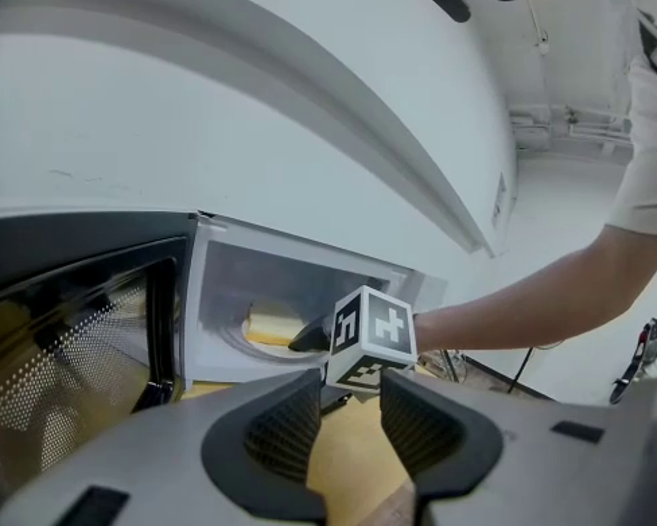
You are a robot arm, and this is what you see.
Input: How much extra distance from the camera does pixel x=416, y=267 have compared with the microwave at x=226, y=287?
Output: About 0.73 metres.
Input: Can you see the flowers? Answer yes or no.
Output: No
